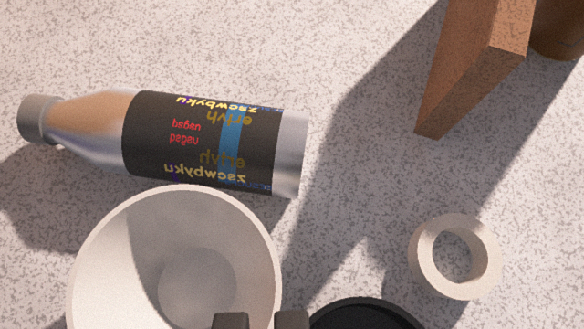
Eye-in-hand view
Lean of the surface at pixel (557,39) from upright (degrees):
0
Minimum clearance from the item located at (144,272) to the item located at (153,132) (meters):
0.015
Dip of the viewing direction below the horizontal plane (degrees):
73
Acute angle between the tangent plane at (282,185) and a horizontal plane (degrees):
63
